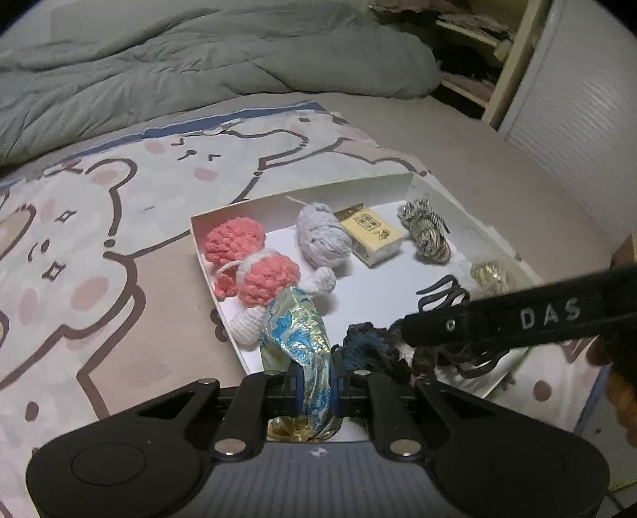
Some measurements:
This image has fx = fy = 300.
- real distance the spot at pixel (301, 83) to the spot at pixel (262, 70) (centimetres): 13
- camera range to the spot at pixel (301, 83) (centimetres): 70
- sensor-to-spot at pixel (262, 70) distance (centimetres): 62
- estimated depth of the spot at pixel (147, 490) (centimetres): 4
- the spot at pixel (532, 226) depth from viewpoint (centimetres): 52
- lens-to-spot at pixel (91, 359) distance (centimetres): 20
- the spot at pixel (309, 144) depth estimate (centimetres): 48
